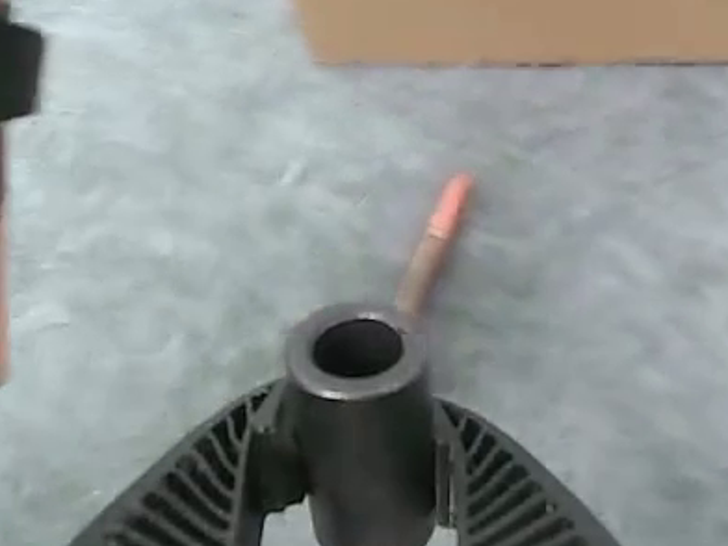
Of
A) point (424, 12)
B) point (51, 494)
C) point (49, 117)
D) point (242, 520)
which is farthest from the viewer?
point (49, 117)

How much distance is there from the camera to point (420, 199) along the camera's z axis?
0.311m

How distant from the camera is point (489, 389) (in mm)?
273

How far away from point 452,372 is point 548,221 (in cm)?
6.9

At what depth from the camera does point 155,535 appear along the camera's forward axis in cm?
9.7

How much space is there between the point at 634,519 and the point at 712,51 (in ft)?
0.607

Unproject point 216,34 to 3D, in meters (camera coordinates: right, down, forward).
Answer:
(-0.063, -0.102, 0.363)

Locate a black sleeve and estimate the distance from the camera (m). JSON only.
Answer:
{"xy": [359, 480], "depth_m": 0.101}

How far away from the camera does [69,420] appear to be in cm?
28.3

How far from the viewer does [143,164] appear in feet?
1.091

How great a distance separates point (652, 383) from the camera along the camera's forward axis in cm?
26.7

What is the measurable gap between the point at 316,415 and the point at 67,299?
0.761 feet

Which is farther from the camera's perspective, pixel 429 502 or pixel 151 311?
pixel 151 311

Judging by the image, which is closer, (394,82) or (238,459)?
(238,459)

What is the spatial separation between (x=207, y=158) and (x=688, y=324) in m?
0.189

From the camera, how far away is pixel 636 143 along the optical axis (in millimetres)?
314

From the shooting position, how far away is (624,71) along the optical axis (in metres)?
0.331

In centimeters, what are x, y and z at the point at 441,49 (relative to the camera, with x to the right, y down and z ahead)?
(3.1, -9.0, 33.6)
